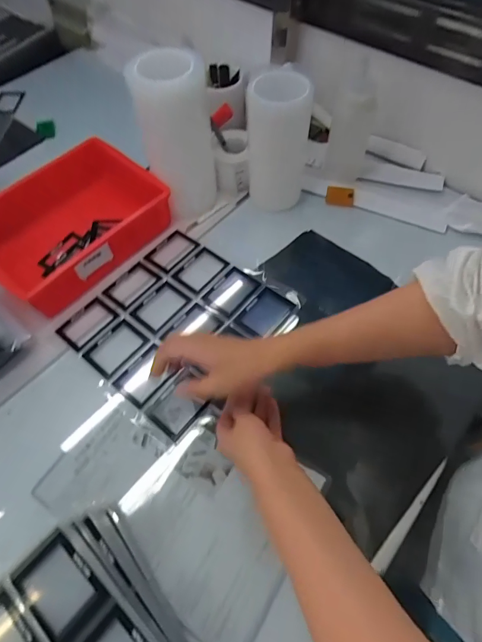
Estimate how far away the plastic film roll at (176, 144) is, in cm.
64.4
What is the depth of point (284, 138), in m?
0.60
